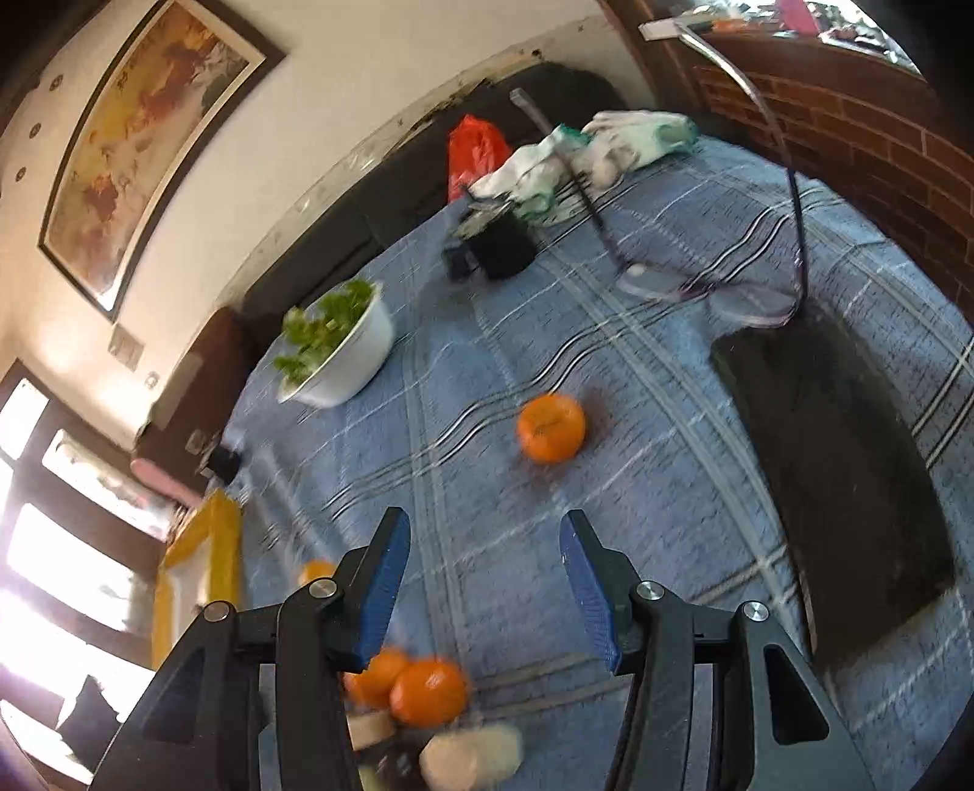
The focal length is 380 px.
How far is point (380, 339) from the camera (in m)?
0.333
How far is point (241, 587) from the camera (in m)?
0.313
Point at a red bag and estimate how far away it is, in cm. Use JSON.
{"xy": [478, 146], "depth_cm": 74.1}
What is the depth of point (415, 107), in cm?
110.8
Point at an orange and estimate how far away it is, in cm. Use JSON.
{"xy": [549, 421], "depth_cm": 17.9}
